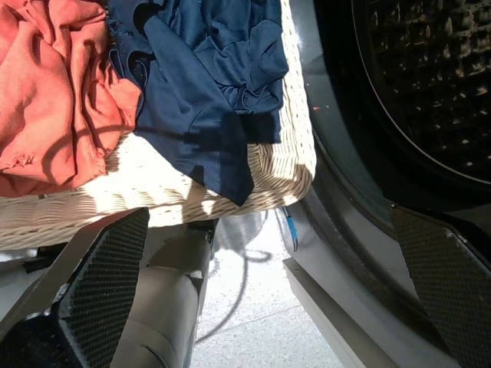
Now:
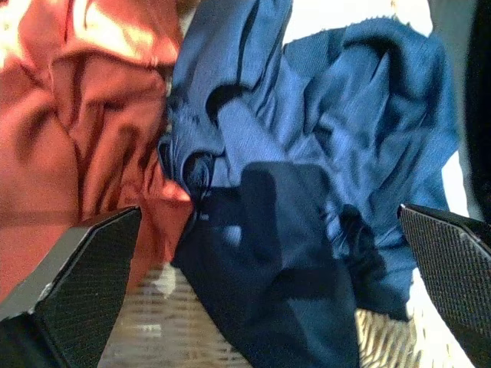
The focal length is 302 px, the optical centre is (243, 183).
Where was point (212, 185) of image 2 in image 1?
[150, 75]
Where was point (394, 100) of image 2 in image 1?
[253, 5]
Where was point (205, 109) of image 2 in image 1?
[134, 25]
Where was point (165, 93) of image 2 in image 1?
[105, 17]
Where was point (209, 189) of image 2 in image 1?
[148, 79]
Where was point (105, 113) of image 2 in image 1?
[71, 33]
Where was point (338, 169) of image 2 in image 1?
[226, 56]
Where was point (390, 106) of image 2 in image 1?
[252, 10]
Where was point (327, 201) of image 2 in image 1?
[224, 78]
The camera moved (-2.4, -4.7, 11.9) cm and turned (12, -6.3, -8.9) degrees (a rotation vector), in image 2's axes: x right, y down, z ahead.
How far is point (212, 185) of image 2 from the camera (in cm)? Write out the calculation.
In image 1: (150, 75)
Lens distortion: small
Corrected for the turn = (150, 75) rotated by (-12, 6.3, 8.9) degrees = (201, 134)
Shift in y = 134 − 185 = -51 px
Pixels from centre = 134 − 183 = -49 px
Depth = (focal length × move down − pixels from centre × move ahead) / shift = (302 × (-4.7) − (-49) × 11.9) / (-51) = (-1419.4 − (-583.1)) / (-51) = -836.3 / (-51) = 16.4 cm
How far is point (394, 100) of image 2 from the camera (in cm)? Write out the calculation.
In image 1: (253, 5)
Lens distortion: small
Corrected for the turn = (253, 5) rotated by (-12, 6.3, 8.9) degrees = (305, 86)
Shift in x = 305 − 394 = -89 px
Pixels from centre = 305 − 243 = 62 px
Depth = (focal length × move right − pixels from centre × move ahead) / shift = (302 × (-2.4) − 62 × 11.9) / (-89) = (-724.8 − 737.8) / (-89) = -1462.6 / (-89) = 16.4 cm
